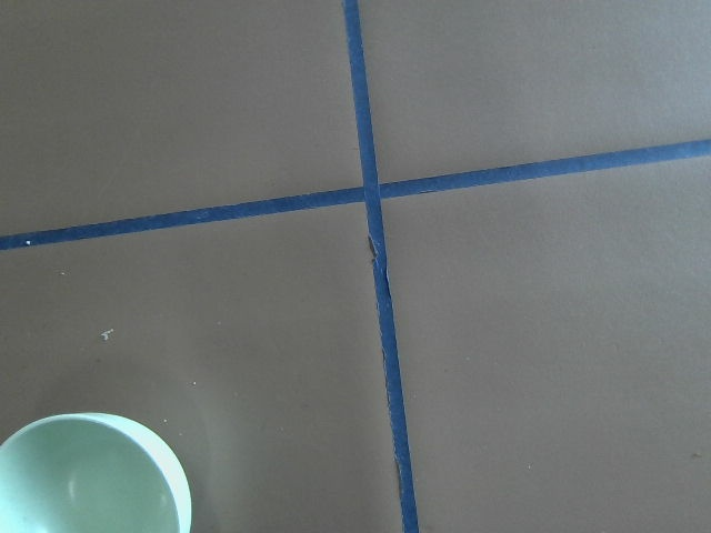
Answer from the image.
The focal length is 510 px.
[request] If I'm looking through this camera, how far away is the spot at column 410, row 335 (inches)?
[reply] 13.6 inches
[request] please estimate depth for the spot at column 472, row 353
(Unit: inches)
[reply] 13.4 inches
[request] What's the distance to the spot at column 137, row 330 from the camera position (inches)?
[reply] 14.4 inches
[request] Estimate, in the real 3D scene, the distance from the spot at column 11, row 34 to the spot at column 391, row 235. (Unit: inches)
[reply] 12.5 inches
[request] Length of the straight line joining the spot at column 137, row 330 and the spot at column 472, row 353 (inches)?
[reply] 9.2 inches
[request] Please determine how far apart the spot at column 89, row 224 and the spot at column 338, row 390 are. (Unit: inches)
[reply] 8.4 inches
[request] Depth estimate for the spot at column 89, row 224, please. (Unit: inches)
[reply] 14.5 inches
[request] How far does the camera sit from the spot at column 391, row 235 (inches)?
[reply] 13.7 inches
